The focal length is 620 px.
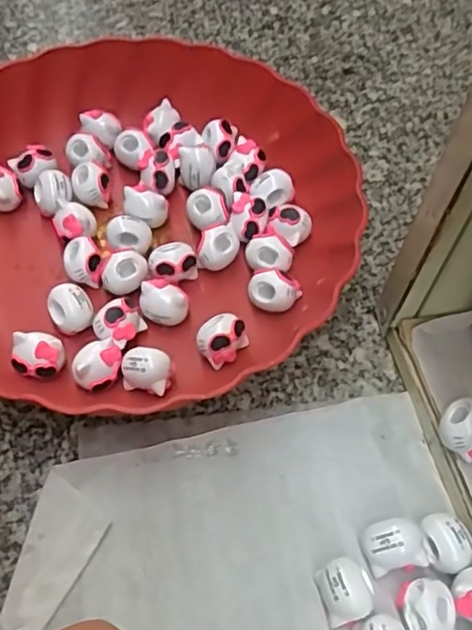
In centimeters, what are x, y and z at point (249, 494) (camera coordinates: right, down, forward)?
(0.6, 8.4, 28.4)

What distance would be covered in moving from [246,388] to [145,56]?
21.9 cm

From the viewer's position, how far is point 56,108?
0.391m

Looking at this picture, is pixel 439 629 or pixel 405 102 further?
pixel 405 102

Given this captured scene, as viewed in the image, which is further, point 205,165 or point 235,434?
point 205,165

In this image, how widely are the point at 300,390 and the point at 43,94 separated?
23.8 cm

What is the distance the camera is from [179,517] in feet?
0.906

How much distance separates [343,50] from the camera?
47.5 cm

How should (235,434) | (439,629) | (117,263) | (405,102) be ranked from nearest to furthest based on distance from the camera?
(439,629)
(235,434)
(117,263)
(405,102)

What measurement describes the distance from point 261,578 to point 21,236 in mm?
237

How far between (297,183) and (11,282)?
0.178 m

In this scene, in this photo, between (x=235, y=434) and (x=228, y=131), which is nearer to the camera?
(x=235, y=434)

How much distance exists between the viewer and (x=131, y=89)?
0.400 m

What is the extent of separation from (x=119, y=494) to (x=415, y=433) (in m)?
0.146

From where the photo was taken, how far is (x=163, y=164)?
0.368m

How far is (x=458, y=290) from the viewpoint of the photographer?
304mm

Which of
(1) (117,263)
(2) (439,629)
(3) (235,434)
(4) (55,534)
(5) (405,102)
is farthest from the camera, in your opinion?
(5) (405,102)

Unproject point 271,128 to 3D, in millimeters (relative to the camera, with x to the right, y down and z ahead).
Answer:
(21, -112, 390)

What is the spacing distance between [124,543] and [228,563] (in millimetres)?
48

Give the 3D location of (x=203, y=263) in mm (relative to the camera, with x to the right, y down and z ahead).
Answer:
(-18, -28, 345)

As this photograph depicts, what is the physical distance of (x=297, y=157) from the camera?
0.380 metres

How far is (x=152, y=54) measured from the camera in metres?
0.396

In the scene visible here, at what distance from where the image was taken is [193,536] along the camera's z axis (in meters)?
0.273
